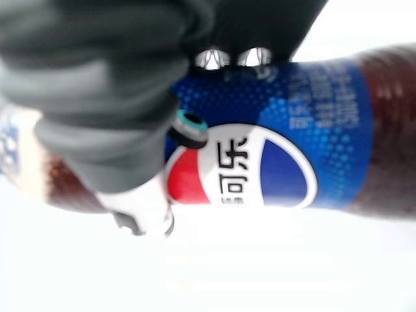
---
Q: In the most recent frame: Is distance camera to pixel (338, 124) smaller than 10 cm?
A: Yes
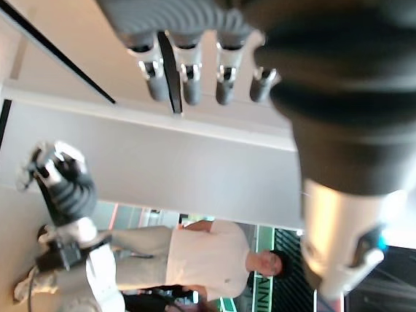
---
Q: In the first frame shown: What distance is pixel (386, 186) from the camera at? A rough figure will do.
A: Maybe 7 cm.
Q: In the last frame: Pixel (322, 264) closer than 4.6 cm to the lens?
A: No
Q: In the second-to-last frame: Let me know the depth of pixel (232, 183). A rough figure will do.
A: Roughly 8 cm.
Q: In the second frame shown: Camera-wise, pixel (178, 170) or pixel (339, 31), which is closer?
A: Looks like pixel (339, 31).
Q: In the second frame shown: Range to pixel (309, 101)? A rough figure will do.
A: Pixel (309, 101) sits about 6 cm away.
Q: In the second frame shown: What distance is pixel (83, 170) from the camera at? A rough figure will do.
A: Close to 31 cm.
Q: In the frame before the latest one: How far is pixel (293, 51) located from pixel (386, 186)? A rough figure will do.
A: It's about 6 cm.
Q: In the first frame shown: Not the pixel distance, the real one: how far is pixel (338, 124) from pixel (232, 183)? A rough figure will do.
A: It's about 4 cm.
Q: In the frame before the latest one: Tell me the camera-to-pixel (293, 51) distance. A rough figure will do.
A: Maybe 8 cm.
